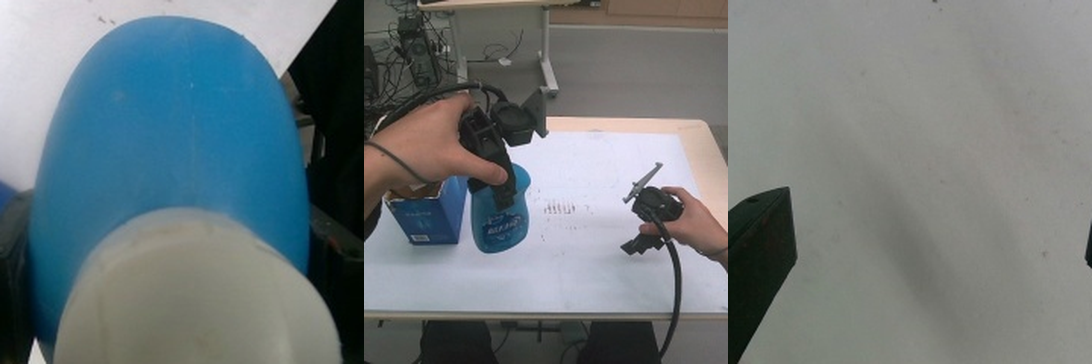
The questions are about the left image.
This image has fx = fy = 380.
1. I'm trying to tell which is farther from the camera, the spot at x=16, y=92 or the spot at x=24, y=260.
the spot at x=16, y=92
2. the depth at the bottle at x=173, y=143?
0.072 m
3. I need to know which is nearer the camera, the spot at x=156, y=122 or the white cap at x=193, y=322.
the white cap at x=193, y=322
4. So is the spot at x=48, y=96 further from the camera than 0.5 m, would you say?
no
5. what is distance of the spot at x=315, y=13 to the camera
0.359 m
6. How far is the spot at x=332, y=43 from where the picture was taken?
0.480 m
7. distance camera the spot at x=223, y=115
0.076 m
